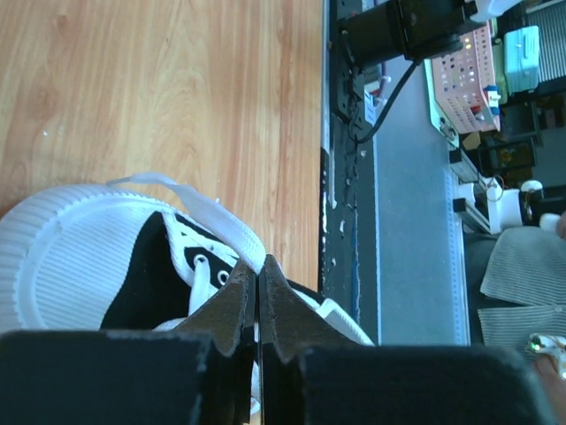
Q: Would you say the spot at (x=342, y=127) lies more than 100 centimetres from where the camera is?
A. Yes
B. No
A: B.
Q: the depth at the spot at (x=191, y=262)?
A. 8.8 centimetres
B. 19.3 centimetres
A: B.
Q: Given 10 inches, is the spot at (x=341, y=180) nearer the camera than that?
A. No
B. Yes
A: A.
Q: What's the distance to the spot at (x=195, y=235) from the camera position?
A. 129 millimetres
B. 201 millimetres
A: B.
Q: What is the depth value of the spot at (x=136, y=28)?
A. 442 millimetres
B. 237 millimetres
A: B.
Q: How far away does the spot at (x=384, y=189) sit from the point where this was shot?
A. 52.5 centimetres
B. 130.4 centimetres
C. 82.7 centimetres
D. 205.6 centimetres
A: A.
